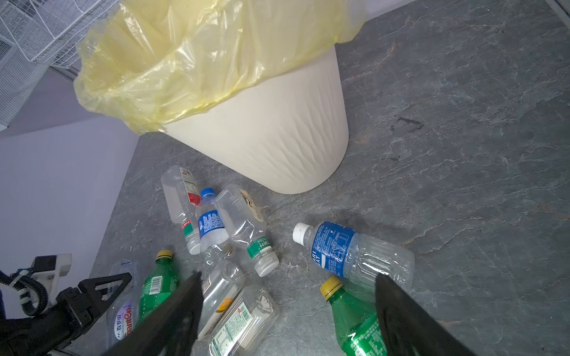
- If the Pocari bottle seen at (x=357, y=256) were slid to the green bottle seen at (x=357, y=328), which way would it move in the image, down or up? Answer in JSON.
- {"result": "down"}
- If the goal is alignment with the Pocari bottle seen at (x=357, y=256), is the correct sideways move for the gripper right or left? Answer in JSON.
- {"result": "right"}
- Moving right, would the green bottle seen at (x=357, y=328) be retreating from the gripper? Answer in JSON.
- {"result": true}
